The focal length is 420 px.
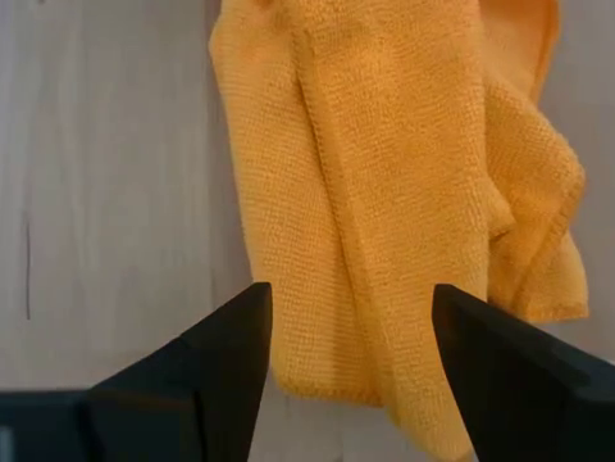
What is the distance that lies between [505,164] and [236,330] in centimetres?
12.3

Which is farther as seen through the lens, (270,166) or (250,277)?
(250,277)

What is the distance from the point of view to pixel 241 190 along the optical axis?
144 mm

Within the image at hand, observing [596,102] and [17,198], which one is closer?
[17,198]

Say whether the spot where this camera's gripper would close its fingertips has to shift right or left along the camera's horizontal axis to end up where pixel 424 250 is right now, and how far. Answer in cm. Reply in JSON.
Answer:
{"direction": "right", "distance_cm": 2.5}

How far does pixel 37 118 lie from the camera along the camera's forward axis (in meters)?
0.164

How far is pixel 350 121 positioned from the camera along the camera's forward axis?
5.57 inches

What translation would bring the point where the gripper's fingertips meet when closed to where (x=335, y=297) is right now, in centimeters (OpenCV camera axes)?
(-0.5, 0.4, 3.4)

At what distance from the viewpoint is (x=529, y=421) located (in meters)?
0.064

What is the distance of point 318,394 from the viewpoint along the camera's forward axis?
14.0cm

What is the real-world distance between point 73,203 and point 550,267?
0.185m

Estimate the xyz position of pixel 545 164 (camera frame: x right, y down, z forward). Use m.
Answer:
(0.086, -0.024, 0.147)

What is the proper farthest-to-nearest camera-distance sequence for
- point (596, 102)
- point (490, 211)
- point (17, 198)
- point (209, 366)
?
1. point (596, 102)
2. point (17, 198)
3. point (490, 211)
4. point (209, 366)

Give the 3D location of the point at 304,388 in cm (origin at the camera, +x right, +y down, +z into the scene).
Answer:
(-0.1, 5.3, 13.9)

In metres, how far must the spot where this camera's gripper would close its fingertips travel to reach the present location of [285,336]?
0.041

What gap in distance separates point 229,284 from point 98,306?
0.050 m

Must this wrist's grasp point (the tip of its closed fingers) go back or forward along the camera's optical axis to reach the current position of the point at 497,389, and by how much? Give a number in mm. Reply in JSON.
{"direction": "back", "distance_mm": 35}

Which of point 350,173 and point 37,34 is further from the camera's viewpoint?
point 37,34

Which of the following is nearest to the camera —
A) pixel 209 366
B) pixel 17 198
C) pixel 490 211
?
pixel 209 366

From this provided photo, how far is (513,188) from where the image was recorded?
0.495ft

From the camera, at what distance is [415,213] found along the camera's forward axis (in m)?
0.140

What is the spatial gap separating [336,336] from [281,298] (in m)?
0.023

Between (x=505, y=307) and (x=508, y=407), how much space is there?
0.314 ft

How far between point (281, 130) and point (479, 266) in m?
0.081

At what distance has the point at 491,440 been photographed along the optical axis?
0.076 meters

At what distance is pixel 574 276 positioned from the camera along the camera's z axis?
15.7 cm

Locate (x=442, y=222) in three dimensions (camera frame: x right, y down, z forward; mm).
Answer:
(46, -3, 138)
